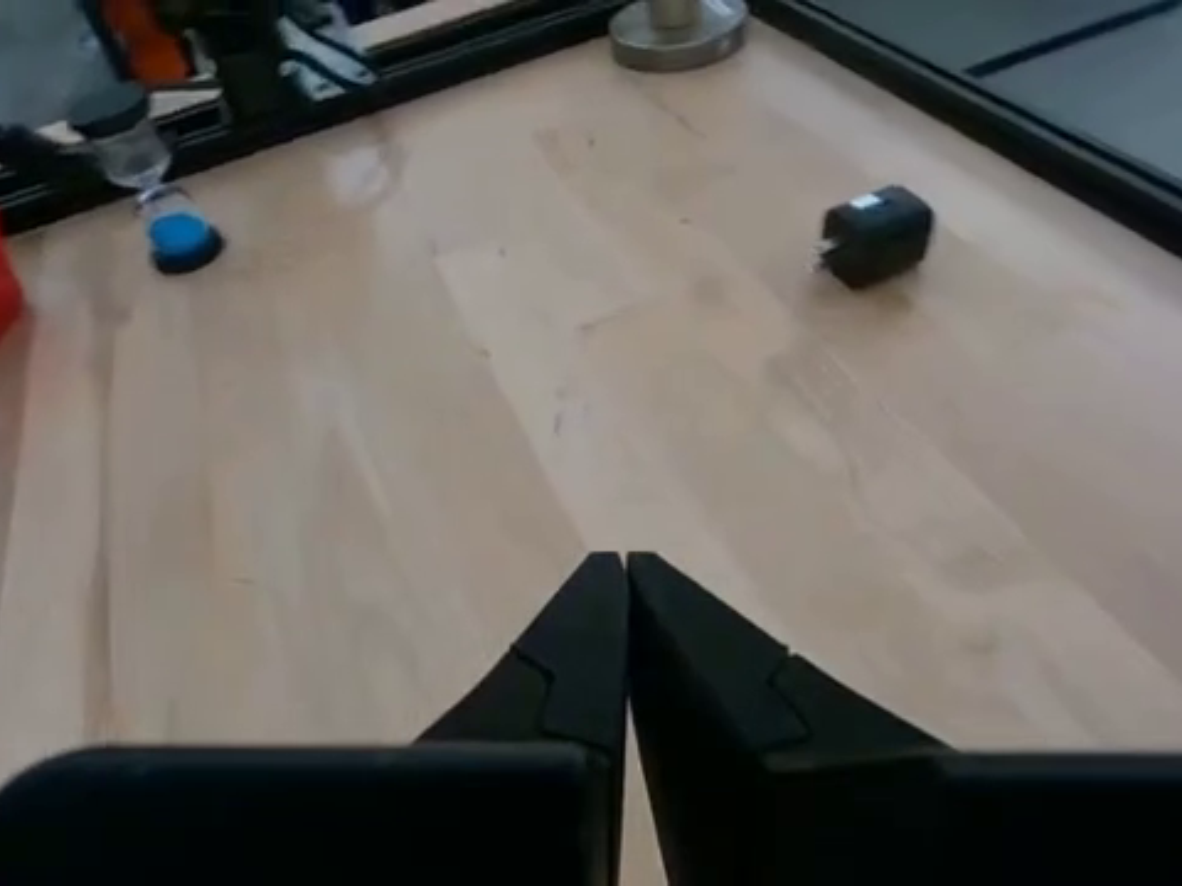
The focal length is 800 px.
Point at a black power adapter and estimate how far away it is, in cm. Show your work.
Position in the image: (880, 222)
Opposite edges: (857, 197), (889, 277)
Size in pixels = sqrt((889 - 857)^2 + (277 - 197)^2) = 86 px
Physical size ≈ 4.0 cm
Depth = focal length * physical size / size in pixels = 800 * 4.0 / 86 = 37.2 cm
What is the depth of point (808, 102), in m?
0.501
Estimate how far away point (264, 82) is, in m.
0.561
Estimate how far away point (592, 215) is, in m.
0.456
